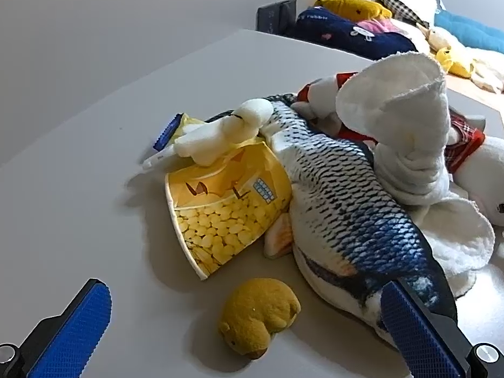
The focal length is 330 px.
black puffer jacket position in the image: Not found.
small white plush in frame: True.
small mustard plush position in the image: <260, 316>
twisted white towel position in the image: <408, 130>
